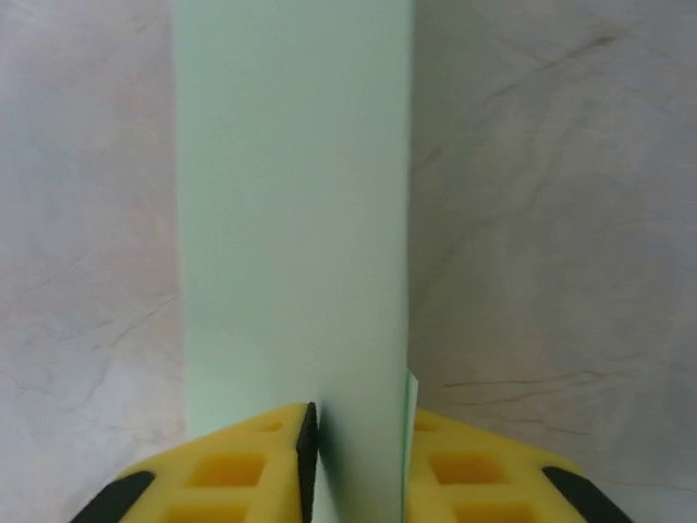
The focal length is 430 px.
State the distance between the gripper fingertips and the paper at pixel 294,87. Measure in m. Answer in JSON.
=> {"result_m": 0.079}
